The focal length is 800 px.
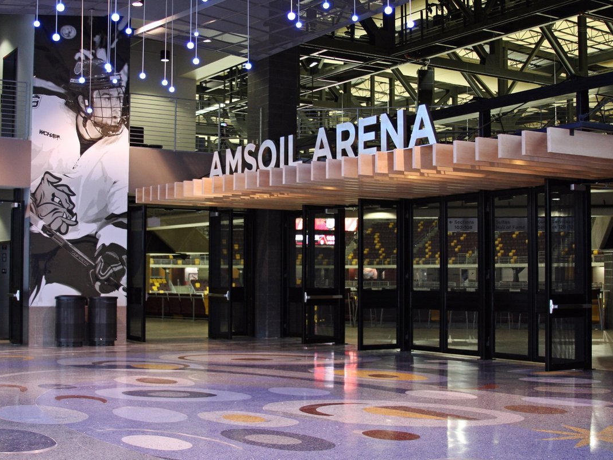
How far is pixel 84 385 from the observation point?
870 centimetres

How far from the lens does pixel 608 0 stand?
13.9 metres

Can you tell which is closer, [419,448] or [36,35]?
[419,448]

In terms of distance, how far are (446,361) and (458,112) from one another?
144 inches

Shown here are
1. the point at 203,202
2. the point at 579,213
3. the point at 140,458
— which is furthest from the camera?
the point at 203,202

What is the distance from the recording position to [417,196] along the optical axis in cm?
1265

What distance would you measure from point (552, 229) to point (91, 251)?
324 inches

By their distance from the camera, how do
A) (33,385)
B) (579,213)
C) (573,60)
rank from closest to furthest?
(33,385) < (579,213) < (573,60)

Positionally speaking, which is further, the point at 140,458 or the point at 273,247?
the point at 273,247

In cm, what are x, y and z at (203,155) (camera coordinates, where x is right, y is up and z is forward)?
(-207, 150, 1610)

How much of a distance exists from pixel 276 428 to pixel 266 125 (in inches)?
395

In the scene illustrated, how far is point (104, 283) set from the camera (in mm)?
14623

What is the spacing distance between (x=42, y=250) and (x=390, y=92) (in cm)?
1236

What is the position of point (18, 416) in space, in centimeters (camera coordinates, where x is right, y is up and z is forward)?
(-244, -157, 675)

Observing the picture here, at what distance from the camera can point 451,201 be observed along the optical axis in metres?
12.3

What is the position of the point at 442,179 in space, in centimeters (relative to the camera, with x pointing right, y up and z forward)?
(177, 66, 1041)

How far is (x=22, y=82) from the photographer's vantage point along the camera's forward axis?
1427 centimetres

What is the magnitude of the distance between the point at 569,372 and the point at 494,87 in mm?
13716

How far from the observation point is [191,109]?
1844 cm

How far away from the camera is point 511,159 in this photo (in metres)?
8.72

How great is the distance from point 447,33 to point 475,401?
990 cm

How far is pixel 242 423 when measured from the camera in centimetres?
657

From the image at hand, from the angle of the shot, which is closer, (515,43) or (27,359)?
(27,359)
